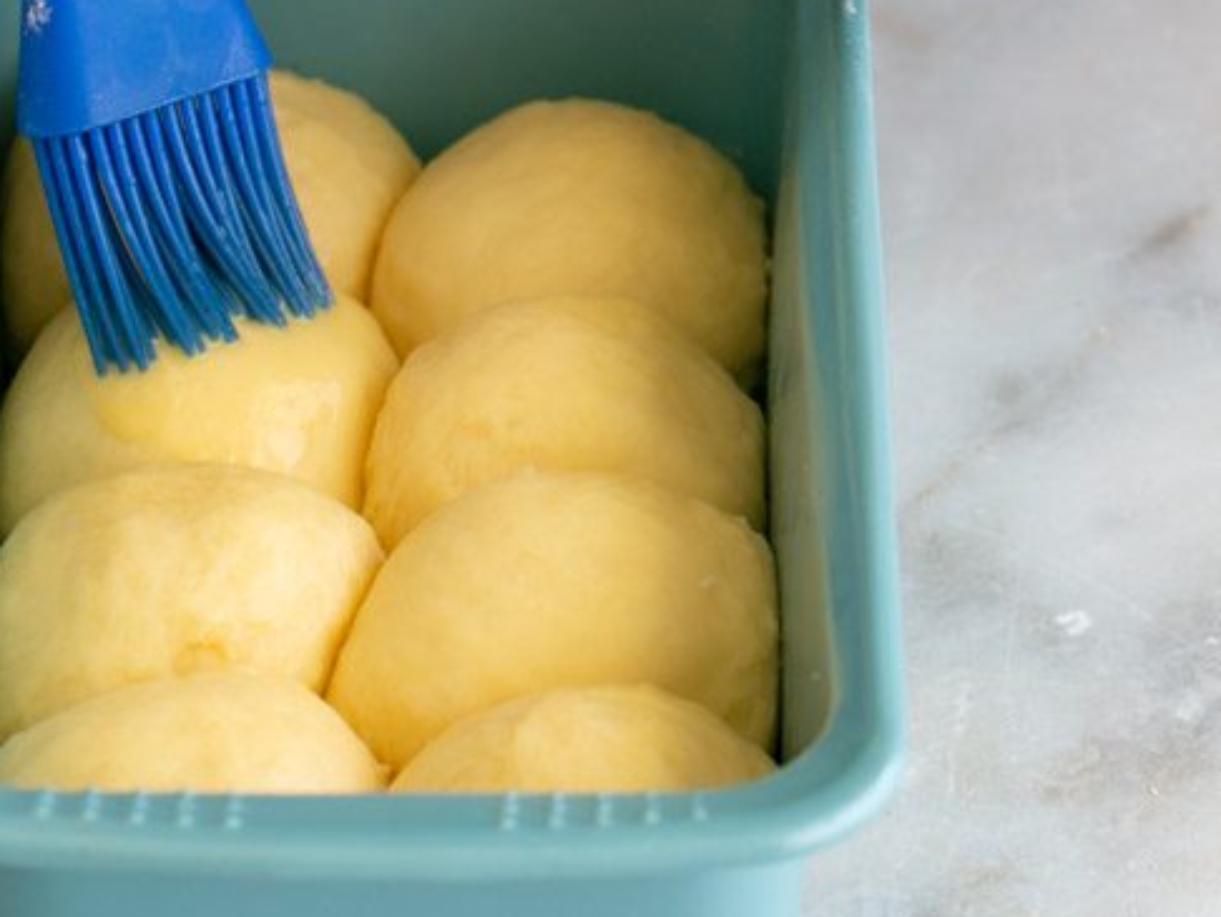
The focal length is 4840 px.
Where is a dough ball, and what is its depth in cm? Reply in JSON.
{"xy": [558, 609], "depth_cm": 68.6}
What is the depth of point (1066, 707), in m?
0.721
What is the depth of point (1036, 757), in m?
0.714
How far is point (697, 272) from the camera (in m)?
0.751
